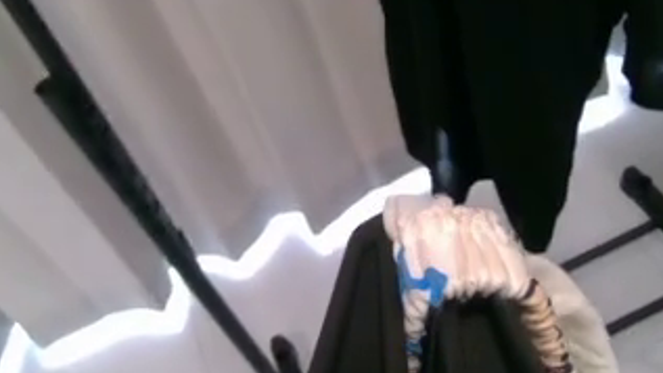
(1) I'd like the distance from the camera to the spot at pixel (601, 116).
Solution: About 1.360 meters from the camera.
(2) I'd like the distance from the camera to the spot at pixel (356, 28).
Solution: About 1.142 meters from the camera.
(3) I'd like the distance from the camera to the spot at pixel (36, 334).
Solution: About 1.317 meters from the camera.
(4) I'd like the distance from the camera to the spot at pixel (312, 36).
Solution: About 1.117 meters from the camera.
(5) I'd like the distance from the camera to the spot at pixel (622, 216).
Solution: About 1.213 meters from the camera.
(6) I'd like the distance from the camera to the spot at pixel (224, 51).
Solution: About 1.088 meters from the camera.
